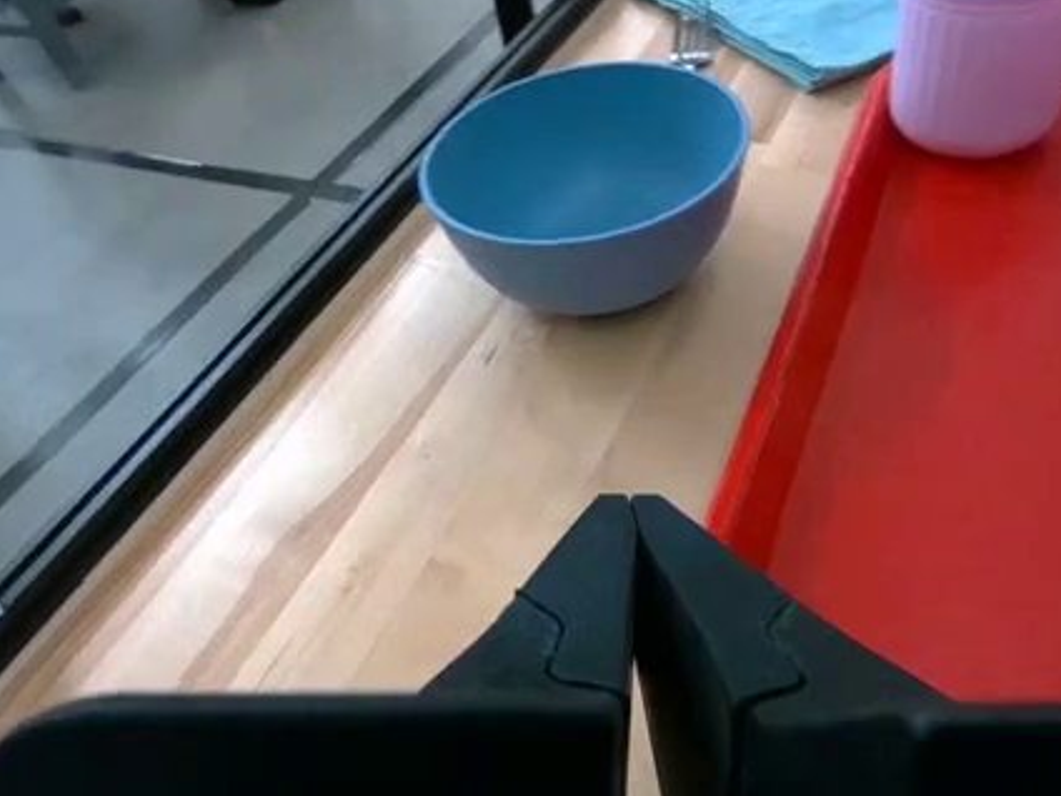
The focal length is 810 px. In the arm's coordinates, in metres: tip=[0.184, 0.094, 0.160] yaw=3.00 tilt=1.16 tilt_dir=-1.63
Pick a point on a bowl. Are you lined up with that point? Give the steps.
Bowl: at (584, 178)
Going straight down, the gripper lands: below the picture
Error right in the picture: about -0.024 m
Error up in the picture: about 0.335 m
Picture right, in the arm's axes = (cos(yaw), sin(yaw)) = (cos(3.00), sin(3.00)) = (-0.990, 0.141)
Picture up, in the arm's axes = (-sin(yaw), cos(yaw)) = (-0.141, -0.990)
Move = error right * picture right + error up * picture up = -0.024 * (-0.990, 0.141) + 0.335 * (-0.141, -0.990) = (-0.023, -0.335) m
Target = tip + move = (0.184, 0.094) + (-0.023, -0.335) = (0.161, -0.241) m
Length of the move = sqrt((-0.023)^2 + (-0.335)^2) = 0.336 m
Lined up (within 0.02 m)? 0.336 >= 0.02, so no
